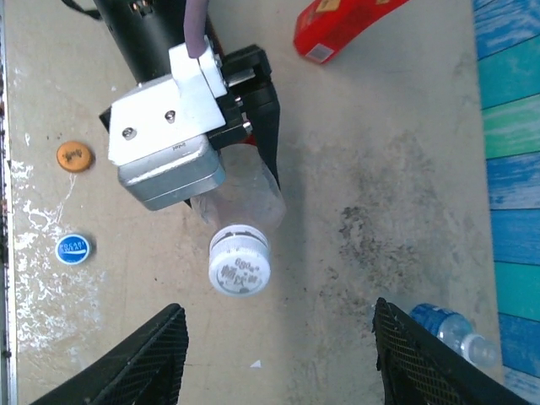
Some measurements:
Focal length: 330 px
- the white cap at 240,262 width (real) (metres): 0.03
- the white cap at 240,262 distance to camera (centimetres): 16
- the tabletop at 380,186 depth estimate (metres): 0.49
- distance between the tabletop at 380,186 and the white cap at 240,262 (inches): 15
